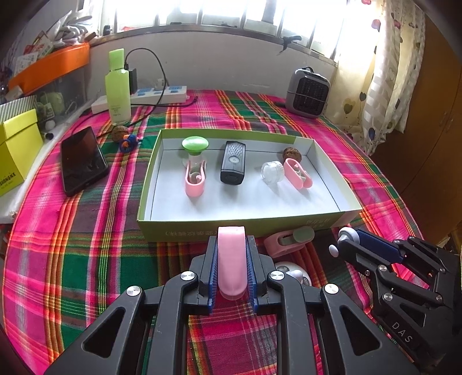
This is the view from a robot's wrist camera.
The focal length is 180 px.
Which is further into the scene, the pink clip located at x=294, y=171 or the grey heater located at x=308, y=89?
The grey heater sits farther back.
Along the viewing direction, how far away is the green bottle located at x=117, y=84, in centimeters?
Around 22.5 cm.
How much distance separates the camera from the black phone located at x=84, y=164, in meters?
That's 0.190 m.
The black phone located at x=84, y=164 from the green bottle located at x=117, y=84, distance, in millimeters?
Approximately 162 mm.
